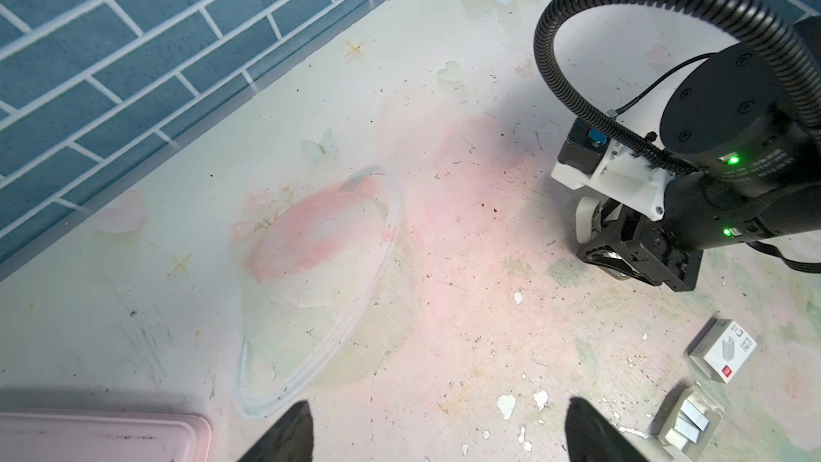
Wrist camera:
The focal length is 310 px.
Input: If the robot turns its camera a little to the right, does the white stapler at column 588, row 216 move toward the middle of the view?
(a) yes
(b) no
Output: a
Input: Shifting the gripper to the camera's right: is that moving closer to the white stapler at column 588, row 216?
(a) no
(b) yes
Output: b
